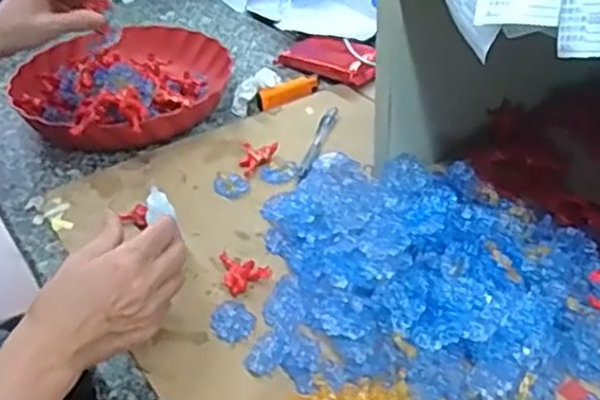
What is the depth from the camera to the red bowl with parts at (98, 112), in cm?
79.6
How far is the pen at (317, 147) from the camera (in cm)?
72.4
